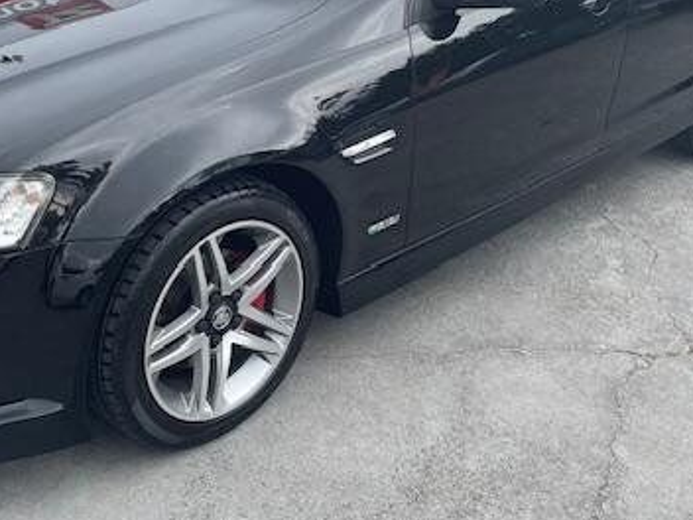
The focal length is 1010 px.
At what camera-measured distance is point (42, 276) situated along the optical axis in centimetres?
216

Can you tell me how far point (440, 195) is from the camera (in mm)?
3118

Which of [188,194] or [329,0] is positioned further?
[329,0]

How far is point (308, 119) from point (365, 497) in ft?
3.19

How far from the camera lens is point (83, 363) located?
7.58 ft

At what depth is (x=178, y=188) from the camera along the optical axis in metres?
2.32

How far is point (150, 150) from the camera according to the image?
2.29 m

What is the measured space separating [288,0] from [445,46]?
493 millimetres

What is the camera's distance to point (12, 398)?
226 cm

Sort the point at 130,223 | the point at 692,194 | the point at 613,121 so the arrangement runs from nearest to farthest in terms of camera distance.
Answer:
1. the point at 130,223
2. the point at 613,121
3. the point at 692,194

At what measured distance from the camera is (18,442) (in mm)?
2297

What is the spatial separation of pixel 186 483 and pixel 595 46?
2.08 meters

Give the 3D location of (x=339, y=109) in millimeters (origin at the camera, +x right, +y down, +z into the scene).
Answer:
(-18, -402, 2675)

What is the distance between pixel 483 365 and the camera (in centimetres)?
321

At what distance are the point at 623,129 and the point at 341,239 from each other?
5.38ft

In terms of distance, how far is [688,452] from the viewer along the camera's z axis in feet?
9.50

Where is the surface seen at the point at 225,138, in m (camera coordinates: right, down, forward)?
(-0.29, -0.29, 2.41)

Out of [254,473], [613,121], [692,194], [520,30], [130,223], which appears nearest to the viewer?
[130,223]

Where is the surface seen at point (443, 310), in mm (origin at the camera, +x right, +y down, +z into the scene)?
(330, 169, 3502)

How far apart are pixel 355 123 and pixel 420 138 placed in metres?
0.29

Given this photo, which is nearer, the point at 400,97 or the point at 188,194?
the point at 188,194

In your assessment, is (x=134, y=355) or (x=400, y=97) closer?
(x=134, y=355)

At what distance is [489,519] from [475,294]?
3.83 ft
